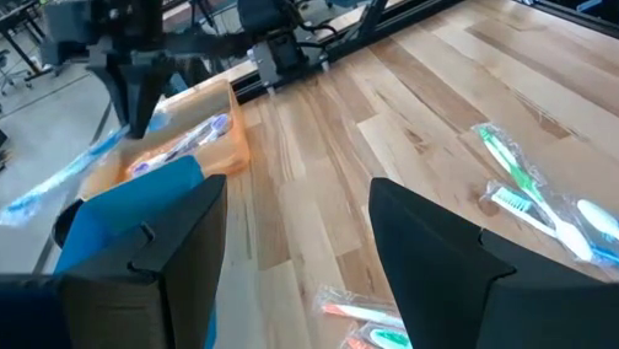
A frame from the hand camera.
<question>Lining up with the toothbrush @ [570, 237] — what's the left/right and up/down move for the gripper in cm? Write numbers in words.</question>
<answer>right twenty-three centimetres; down thirteen centimetres</answer>
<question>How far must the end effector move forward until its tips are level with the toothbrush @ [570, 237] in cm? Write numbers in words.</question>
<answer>seventeen centimetres</answer>
